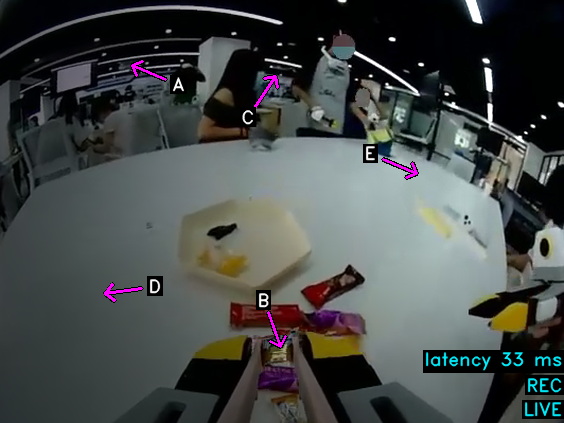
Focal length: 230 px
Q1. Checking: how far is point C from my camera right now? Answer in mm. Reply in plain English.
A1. It's 4756 mm away.

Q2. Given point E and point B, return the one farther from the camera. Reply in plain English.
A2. The more distant is point E.

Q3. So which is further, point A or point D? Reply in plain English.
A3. Farther: point A

